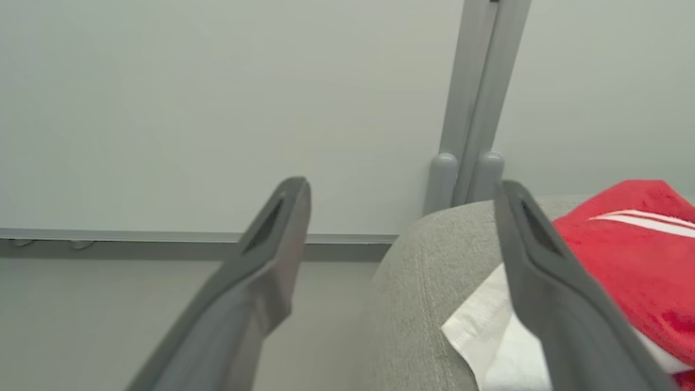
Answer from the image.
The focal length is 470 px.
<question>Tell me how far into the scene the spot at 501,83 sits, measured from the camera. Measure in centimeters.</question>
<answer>59.3 cm</answer>
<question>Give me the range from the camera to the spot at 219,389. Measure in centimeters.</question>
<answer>6.8 cm</answer>
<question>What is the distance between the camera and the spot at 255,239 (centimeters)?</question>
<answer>9.2 cm</answer>
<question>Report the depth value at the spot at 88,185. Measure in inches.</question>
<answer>26.6 in</answer>
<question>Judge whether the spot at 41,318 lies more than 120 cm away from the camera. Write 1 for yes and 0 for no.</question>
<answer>0</answer>
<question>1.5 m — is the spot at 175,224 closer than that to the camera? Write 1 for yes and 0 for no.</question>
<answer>1</answer>
